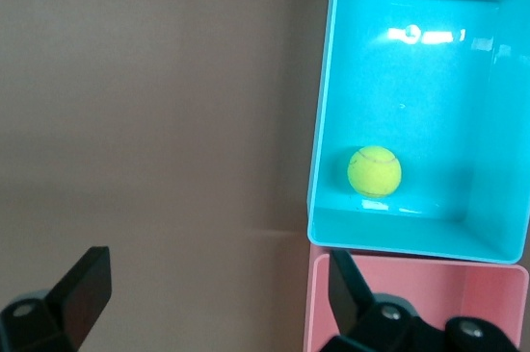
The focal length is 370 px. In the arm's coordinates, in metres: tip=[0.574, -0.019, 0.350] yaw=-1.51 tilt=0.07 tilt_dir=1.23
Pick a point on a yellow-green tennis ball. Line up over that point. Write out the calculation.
Yellow-green tennis ball: at (374, 169)
Spot straight below the gripper: (252, 143)
Offset right in the picture ≈ 0.149 m
Offset up in the picture ≈ -0.025 m
Picture right, in the arm's axes = (cos(yaw), sin(yaw)) = (cos(-1.51), sin(-1.51)) = (0.061, -0.998)
Picture up, in the arm's axes = (-sin(yaw), cos(yaw)) = (0.998, 0.061)
Move = offset right × picture right + offset up × picture up = 0.149 × (0.061, -0.998) + (-0.025) × (0.998, 0.061) = (-0.016, -0.150) m
Goal = tip + move = (0.574, -0.019) + (-0.016, -0.150) = (0.558, -0.169) m
Distance to move = √((-0.016)² + (-0.150)²) = 0.151 m
Lined up to begin with (within 0.02 m)? 0.151 ≥ 0.02, so no
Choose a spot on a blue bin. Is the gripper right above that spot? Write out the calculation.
Blue bin: at (438, 61)
Spot straight below the gripper: (252, 143)
Offset right in the picture ≈ 0.245 m
Offset up in the picture ≈ 0.107 m
Picture right, in the arm's axes = (cos(yaw), sin(yaw)) = (cos(-1.51), sin(-1.51)) = (0.061, -0.998)
Picture up, in the arm's axes = (-sin(yaw), cos(yaw)) = (0.998, 0.061)
Move = offset right × picture right + offset up × picture up = 0.245 × (0.061, -0.998) + 0.107 × (0.998, 0.061) = (0.122, -0.238) m
Goal = tip + move = (0.574, -0.019) + (0.122, -0.238) = (0.696, -0.257) m
Distance to move = √(0.122² + (-0.238)²) = 0.267 m
Lined up (within 0.02 m)? 0.267 ≥ 0.02, so no
